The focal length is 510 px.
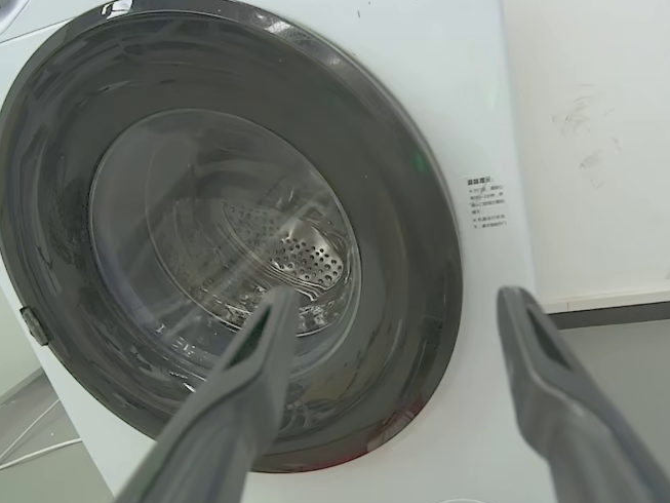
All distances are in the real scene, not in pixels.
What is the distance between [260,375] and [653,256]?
1.125m

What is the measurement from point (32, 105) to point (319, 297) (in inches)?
12.77

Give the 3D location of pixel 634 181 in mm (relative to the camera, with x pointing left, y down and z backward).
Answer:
(-590, -141, -951)

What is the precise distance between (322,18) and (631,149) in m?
0.775

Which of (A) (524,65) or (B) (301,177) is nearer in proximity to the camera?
(B) (301,177)

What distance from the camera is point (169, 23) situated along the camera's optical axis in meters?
0.415

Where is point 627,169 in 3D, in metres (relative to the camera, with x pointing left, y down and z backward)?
(-0.572, -0.162, -0.946)

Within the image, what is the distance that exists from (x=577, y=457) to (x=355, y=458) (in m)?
0.497

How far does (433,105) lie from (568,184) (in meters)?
0.692

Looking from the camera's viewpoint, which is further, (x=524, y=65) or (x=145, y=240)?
(x=524, y=65)

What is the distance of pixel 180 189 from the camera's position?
0.549 m

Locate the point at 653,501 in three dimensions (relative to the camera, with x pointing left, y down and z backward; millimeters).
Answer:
(-41, 32, -59)

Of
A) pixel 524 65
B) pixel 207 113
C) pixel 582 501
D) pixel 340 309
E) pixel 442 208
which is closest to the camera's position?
pixel 582 501

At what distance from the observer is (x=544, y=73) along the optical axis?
3.052ft

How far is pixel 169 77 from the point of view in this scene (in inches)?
17.68

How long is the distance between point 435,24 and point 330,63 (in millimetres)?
89

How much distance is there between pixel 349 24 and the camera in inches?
16.33

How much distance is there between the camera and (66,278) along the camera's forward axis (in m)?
0.580

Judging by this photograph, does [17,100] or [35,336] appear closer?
[17,100]

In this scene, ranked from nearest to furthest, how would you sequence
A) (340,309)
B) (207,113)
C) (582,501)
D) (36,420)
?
(582,501), (207,113), (340,309), (36,420)

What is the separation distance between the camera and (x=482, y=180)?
1.402ft

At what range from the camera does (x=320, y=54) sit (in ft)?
1.260

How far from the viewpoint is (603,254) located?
1.016m
